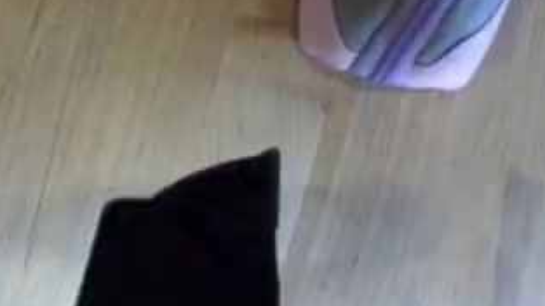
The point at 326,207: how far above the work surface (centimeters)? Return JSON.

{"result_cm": 0}

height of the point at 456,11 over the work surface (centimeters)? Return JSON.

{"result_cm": 5}

